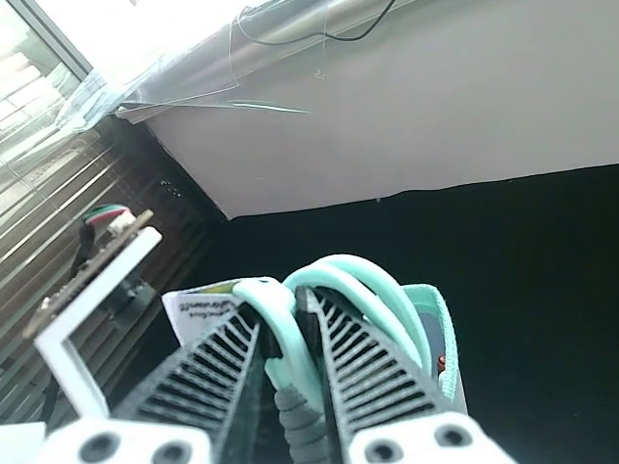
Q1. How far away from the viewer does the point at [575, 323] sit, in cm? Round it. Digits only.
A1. 39

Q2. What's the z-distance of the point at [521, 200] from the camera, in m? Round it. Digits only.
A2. 0.48

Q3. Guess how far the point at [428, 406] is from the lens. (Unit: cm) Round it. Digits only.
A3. 8

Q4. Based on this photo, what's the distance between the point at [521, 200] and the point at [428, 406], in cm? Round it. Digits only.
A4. 46

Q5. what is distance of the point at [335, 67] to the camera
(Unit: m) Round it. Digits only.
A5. 0.43

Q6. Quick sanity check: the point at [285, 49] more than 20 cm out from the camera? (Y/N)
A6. Y

